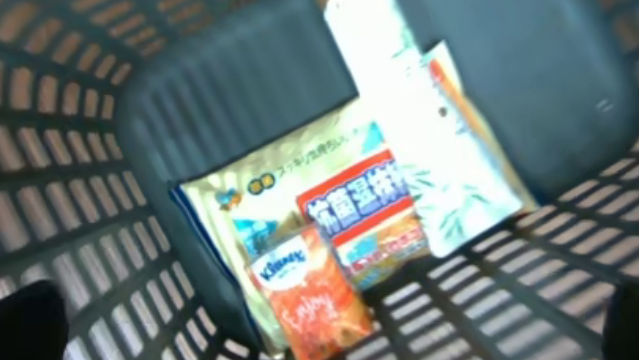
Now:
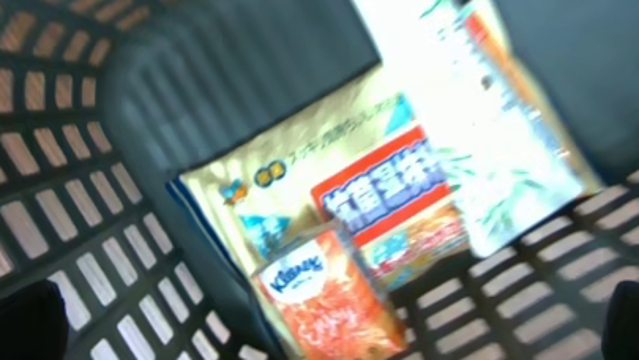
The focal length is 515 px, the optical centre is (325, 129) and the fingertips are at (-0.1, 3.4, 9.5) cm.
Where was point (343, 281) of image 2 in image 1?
[322, 272]
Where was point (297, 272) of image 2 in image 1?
[283, 263]
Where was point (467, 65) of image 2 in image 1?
[428, 96]
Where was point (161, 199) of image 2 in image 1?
[162, 205]
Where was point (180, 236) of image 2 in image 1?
[177, 239]
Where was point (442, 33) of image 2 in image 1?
[408, 71]
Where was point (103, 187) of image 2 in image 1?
[109, 189]
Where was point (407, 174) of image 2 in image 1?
[378, 187]
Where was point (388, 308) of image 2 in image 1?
[360, 299]
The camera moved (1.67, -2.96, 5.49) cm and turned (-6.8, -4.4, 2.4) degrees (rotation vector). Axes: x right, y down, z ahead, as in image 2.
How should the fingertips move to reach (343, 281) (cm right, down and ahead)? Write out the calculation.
In image 1: (322, 272)
Lens distortion: small
With the camera's turn undone = (322, 272) rotated by (6.8, 4.4, -2.4) degrees = (366, 207)
Shift in y = 207 − 281 = -74 px
Pixels from centre = 207 − 129 = 78 px
Depth = (focal length × move down − pixels from centre × move ahead) ÷ shift = (515 × (-2.96) − 78 × 5.49) ÷ (-74) = (-1524.4 − 428.22) ÷ (-74) = -1952.62 ÷ (-74) = 26.4 cm
Right of the camera = (x − centre x) × depth ÷ focal length = (343 − 325) × 26.4 ÷ 515 = 0.9 cm
Down from the camera = (y − centre y) × depth ÷ focal length = (281 − 129) × 26.4 ÷ 515 = 7.8 cm
From the fingertips = (right, down, depth) − fingertips = (0.9, 7.8, 26.4) − (-0.1, 3.4, 9.5) = (1.0, 4.4, 16.9) cm
Would the fingertips close on that exact spot? no
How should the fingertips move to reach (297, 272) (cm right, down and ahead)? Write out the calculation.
In image 1: (283, 263)
Lens distortion: small
With the camera's turn undone = (283, 263) rotated by (6.8, 4.4, -2.4) degrees = (327, 200)
Shift in y = 200 − 272 = -72 px
Pixels from centre = 200 − 129 = 71 px
Depth = (focal length × move down − pixels from centre × move ahead) ÷ shift = (515 × (-2.96) − 71 × 5.49) ÷ (-72) = (-1524.4 − 389.79) ÷ (-72) = -1914.19 ÷ (-72) = 26.6 cm
Right of the camera = (x − centre x) × depth ÷ focal length = (297 − 325) × 26.6 ÷ 515 = -1.4 cm
Down from the camera = (y − centre y) × depth ÷ focal length = (272 − 129) × 26.6 ÷ 515 = 7.4 cm
From the fingertips = (right, down, depth) − fingertips = (-1.4, 7.4, 26.6) − (-0.1, 3.4, 9.5) = (-1.3, 4.0, 17.1) cm
Would the fingertips close on that exact spot? no
